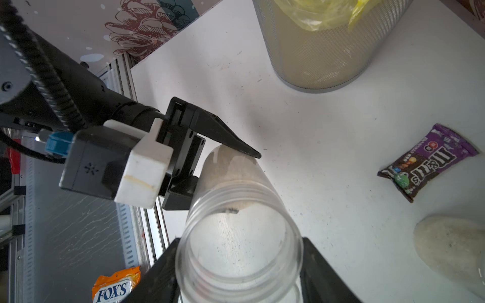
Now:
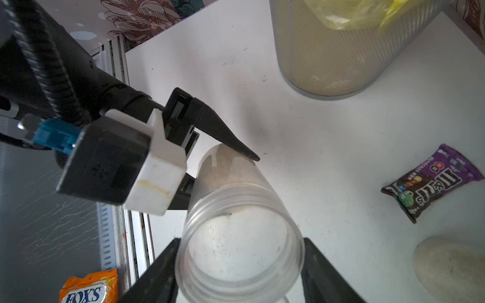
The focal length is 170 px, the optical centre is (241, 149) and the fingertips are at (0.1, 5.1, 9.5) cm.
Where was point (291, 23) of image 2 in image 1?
[275, 27]
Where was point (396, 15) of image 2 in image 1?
[361, 13]
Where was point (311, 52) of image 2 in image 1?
[297, 51]
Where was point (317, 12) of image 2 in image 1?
[293, 17]
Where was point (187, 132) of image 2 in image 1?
[185, 136]
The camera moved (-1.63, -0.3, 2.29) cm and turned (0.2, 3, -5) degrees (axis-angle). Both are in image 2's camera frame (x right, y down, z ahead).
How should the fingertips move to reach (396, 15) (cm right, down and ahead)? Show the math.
In image 1: (361, 13)
Lens distortion: small
With the camera's turn undone = (361, 13) rotated by (-0.2, -3, 5) degrees = (359, 29)
Parallax in x = 359 - 396 = -37 px
Pixels from centre = 359 - 241 = 118 px
Depth = (focal length * move right - pixels from centre * move ahead) / parallax = (170 * (-1.63) - 118 * 2.29) / (-37) = (-277.1 - 270.22) / (-37) = -547.32 / (-37) = 14.8 cm
Right of the camera: about 13.6 cm
Down from the camera: about -11.0 cm
From the fingertips = (right, down, depth) - fingertips = (13.6, -11.0, 14.8) - (0.1, 5.1, 9.5) = (13.5, -16.1, 5.3) cm
Between the fingers? no
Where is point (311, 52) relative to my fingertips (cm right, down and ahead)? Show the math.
In image 1: (297, 51)
Lens distortion: small
With the camera's turn undone = (297, 51) rotated by (-0.2, -3, 5) degrees = (295, 58)
Parallax in x = 295 - 311 = -16 px
Pixels from centre = 295 - 241 = 54 px
Depth = (focal length * move right - pixels from centre * move ahead) / parallax = (170 * (-1.63) - 54 * 2.29) / (-16) = (-277.1 - 123.66) / (-16) = -400.76 / (-16) = 25.0 cm
Right of the camera: about 10.4 cm
Down from the camera: about -13.2 cm
From the fingertips = (right, down, depth) - fingertips = (10.4, -13.2, 25.0) - (0.1, 5.1, 9.5) = (10.3, -18.3, 15.5) cm
Between the fingers? no
